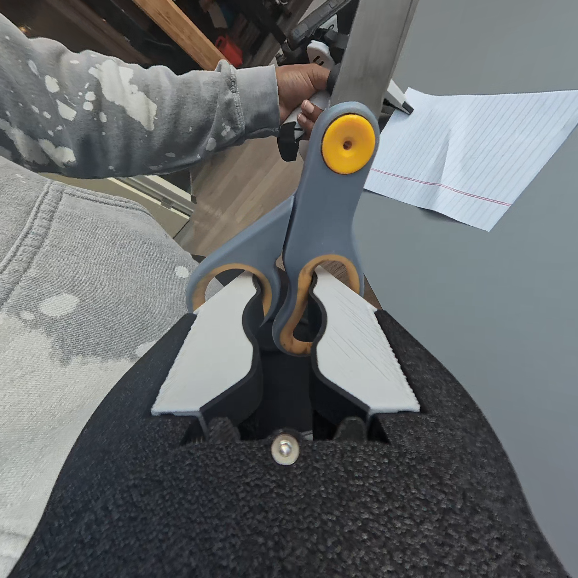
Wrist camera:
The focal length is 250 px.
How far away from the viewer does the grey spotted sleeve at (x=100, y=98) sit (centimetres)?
27.2 centimeters
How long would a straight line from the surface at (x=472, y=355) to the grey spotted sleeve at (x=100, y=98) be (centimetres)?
44.1 centimeters
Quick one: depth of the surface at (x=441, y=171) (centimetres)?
26.7 centimeters
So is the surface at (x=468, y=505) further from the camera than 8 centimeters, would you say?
No
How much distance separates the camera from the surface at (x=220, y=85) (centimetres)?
29.3 centimeters
